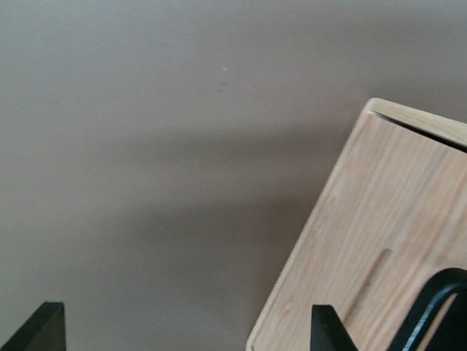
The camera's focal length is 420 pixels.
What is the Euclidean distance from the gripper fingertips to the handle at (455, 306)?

roughly 0.158 m

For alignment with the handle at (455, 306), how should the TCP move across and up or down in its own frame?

right by 0.142 m, down by 0.039 m

